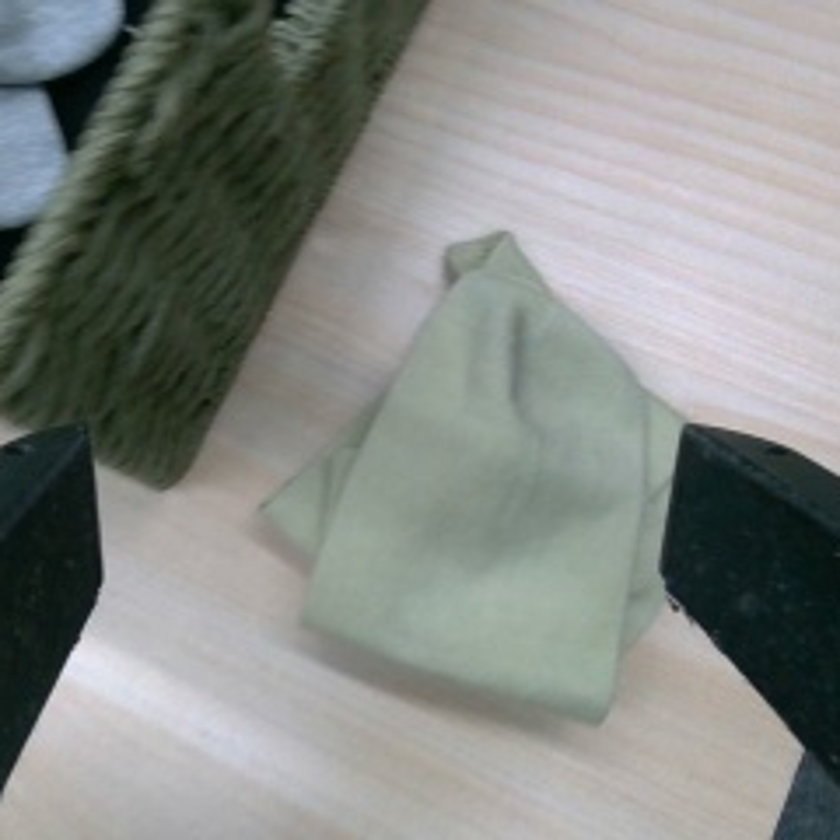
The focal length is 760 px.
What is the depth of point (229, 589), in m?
0.222
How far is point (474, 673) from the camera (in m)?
0.204
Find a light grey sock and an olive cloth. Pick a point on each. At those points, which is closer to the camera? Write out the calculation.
Light grey sock: pixel (1, 43), depth ~ 23.5 cm
Olive cloth: pixel (470, 516), depth ~ 21.0 cm
Comparison: 21.0 < 23.5
Closer to the camera: olive cloth
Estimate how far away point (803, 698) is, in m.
0.073
